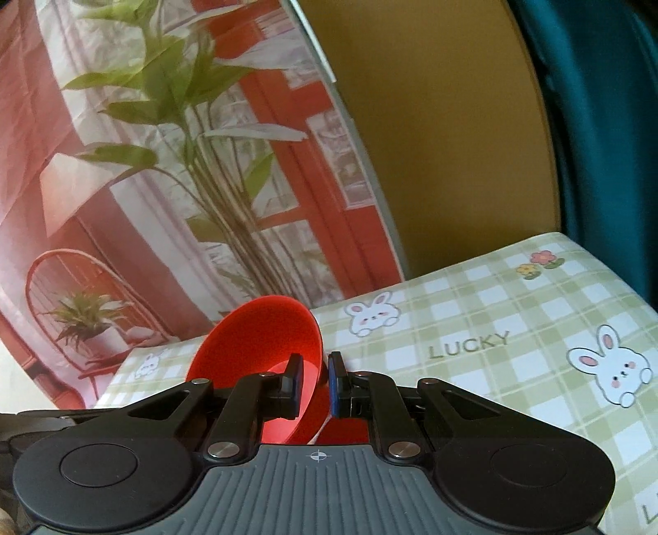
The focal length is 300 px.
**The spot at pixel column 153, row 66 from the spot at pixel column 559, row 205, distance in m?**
0.687 metres

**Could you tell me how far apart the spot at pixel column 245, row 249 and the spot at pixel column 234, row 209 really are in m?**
0.074 metres

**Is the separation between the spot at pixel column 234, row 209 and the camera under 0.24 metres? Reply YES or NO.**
NO

